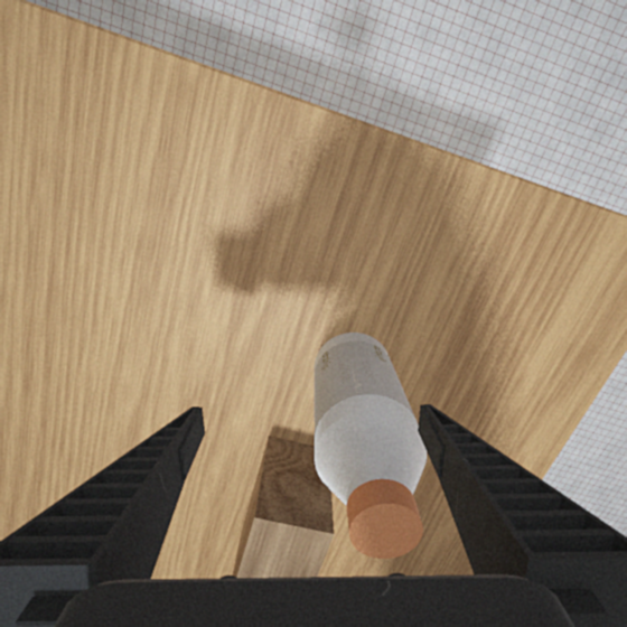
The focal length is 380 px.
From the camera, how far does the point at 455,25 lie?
774 mm

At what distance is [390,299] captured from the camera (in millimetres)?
269

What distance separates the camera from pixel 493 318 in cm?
27.4

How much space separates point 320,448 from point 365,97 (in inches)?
32.74

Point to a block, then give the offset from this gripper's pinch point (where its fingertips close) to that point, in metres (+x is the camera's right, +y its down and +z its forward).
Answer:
(286,515), offset (-0.017, 0.084, 0.081)

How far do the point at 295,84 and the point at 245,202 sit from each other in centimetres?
70.0

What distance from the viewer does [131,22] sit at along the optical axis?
2.532 feet

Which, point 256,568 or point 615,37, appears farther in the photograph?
point 615,37

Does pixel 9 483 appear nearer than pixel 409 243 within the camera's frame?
No

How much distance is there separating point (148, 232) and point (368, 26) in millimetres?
778

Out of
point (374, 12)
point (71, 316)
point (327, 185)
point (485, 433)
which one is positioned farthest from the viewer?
point (374, 12)

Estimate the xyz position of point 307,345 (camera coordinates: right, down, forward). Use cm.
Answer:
(-0.5, 2.4, 28.1)

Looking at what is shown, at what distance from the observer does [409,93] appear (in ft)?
2.674

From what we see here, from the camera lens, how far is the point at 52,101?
8.93 inches

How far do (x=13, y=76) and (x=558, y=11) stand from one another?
3.230 ft

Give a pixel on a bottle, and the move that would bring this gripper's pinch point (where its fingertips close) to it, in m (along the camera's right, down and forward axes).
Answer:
(367, 445), offset (0.026, 0.016, 0.013)

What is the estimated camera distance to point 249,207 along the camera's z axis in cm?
24.8

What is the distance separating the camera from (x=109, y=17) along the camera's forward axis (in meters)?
0.768

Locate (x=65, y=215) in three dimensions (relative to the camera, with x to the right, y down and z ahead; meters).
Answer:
(-0.163, -0.064, 0.249)
